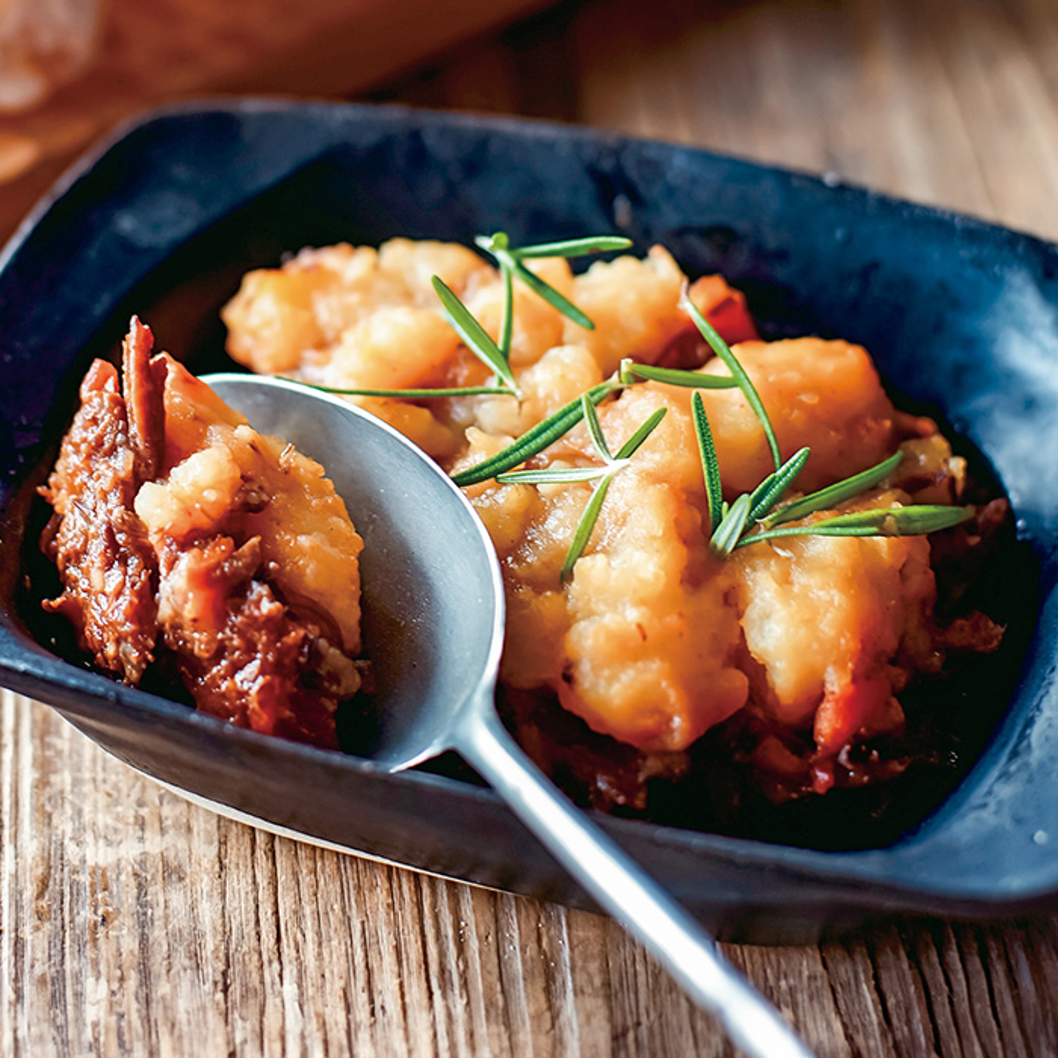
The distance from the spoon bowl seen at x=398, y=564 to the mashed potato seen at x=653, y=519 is 0.039 m.
